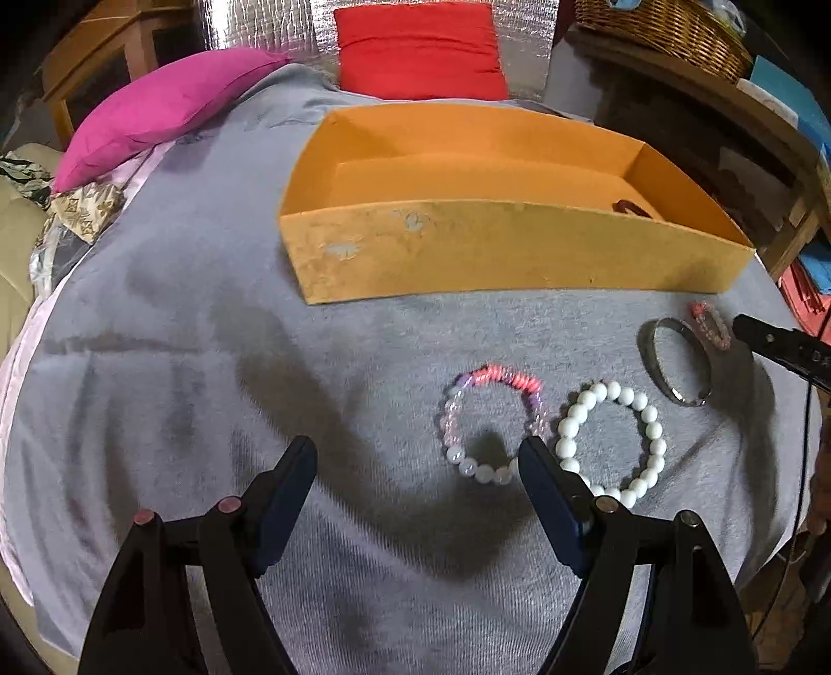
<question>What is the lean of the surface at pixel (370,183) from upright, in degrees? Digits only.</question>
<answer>89</answer>
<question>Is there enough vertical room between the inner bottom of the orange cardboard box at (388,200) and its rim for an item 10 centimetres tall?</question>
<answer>no</answer>
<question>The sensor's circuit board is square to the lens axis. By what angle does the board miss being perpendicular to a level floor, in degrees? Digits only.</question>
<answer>56</answer>
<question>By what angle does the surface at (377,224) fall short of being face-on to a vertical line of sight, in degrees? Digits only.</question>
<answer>88</answer>
